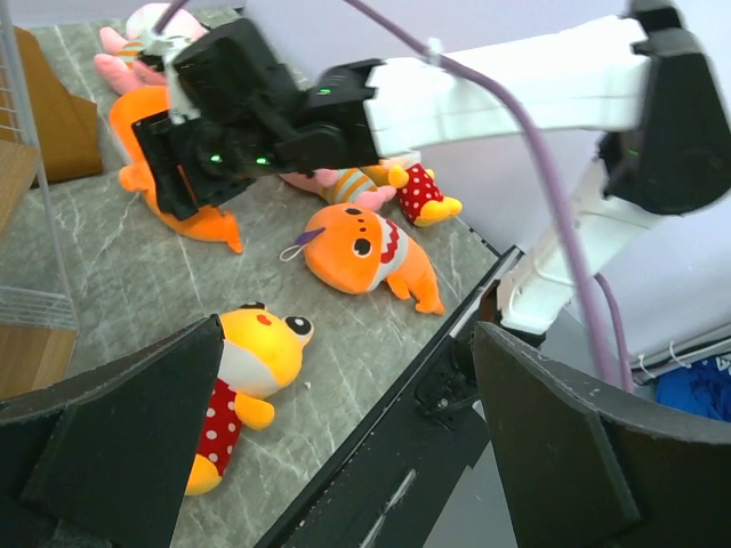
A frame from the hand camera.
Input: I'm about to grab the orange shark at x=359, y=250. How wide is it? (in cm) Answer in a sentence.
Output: Measured across, the orange shark at x=359, y=250 comes to 8.9 cm.
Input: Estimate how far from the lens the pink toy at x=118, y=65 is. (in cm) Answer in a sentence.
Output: Measured from the camera, the pink toy at x=118, y=65 is 57.9 cm away.
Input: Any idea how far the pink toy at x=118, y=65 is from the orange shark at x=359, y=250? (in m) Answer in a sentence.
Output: distance from the pink toy at x=118, y=65 to the orange shark at x=359, y=250 is roughly 0.404 m
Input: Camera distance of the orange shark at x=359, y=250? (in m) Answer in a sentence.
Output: Looking through the camera, the orange shark at x=359, y=250 is about 0.526 m away.
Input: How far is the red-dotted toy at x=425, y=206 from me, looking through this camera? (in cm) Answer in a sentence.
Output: The camera is separated from the red-dotted toy at x=425, y=206 by 68.9 cm.
